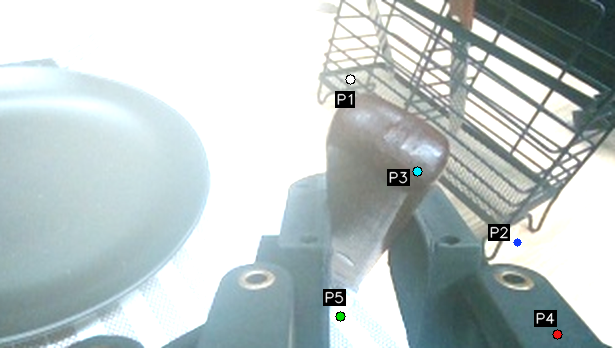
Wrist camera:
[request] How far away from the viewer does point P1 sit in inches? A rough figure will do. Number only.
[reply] 17
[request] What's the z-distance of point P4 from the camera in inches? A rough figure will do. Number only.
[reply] 2
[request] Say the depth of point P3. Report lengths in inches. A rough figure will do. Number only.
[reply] 3
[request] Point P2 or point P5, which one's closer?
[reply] point P5
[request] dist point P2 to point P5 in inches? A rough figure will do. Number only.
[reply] 6
